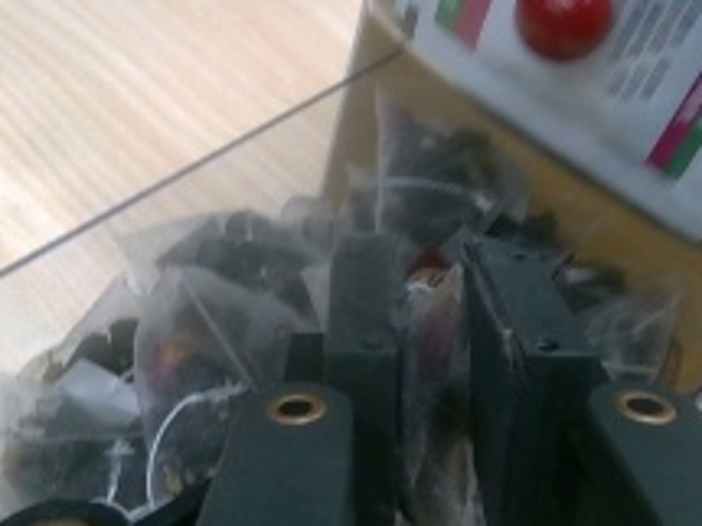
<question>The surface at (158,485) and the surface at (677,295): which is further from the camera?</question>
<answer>the surface at (677,295)</answer>
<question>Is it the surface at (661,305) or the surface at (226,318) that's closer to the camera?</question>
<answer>the surface at (226,318)</answer>
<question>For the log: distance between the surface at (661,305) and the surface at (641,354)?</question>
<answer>0.6 inches</answer>
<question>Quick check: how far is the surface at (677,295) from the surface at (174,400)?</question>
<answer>5.0 inches</answer>
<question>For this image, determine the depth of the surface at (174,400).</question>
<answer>5.8 inches</answer>
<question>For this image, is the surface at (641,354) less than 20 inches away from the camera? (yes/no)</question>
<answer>yes</answer>
